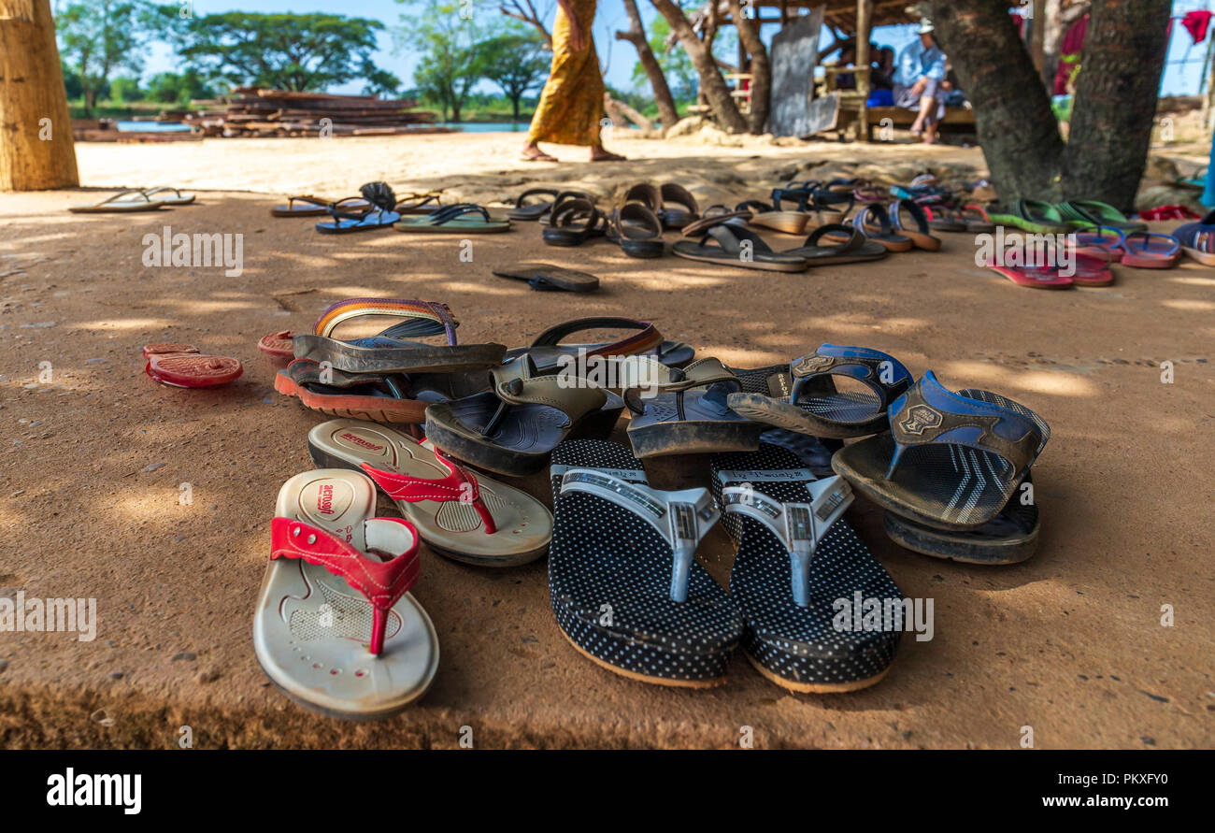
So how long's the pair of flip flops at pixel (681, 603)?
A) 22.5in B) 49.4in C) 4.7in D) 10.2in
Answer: D
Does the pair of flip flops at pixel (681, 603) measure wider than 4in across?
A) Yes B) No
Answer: A
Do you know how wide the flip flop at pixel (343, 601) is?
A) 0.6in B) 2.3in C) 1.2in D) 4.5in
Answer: D
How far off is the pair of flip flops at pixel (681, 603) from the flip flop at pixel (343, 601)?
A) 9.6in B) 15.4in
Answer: A
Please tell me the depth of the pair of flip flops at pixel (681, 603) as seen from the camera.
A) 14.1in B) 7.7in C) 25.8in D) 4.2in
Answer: C
